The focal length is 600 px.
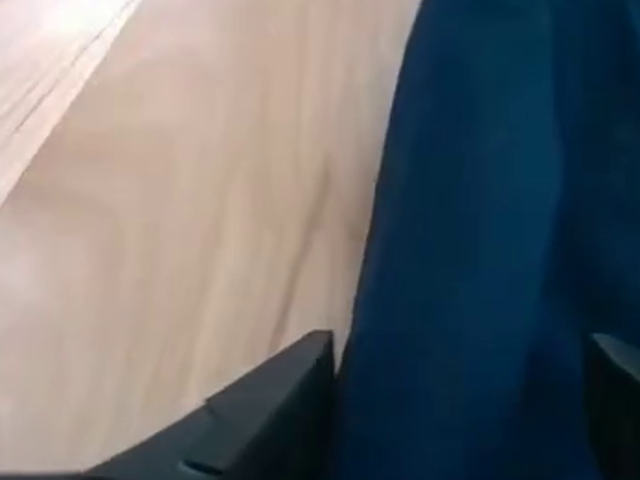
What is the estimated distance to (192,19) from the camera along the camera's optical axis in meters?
0.195

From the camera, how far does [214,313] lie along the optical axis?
0.136 meters

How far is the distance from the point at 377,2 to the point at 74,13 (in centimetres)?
9.7

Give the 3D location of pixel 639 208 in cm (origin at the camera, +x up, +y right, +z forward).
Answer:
(0.9, 9.0, 15.8)

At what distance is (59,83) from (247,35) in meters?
0.056

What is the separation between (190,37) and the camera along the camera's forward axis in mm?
190

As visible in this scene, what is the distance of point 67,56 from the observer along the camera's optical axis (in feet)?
0.591

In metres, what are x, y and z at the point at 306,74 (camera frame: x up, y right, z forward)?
(0.051, -0.004, 0.185)

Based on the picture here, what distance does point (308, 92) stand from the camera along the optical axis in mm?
180

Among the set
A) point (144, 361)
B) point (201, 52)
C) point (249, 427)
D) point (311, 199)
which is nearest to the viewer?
point (249, 427)

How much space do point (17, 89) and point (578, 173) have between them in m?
0.156

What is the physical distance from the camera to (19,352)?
12.8cm

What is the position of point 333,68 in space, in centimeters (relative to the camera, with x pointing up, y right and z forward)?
(5.3, 0.5, 18.8)

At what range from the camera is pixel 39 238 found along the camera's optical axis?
0.144 m

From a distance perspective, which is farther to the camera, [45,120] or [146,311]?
[45,120]

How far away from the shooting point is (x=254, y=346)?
5.19 inches

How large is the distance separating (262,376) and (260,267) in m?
0.061

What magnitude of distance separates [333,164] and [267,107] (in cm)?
2.8

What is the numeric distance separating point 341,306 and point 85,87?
95mm

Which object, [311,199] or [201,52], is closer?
[311,199]

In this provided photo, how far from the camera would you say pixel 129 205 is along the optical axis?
15.2 cm

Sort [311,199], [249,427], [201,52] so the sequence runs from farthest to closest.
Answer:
[201,52]
[311,199]
[249,427]
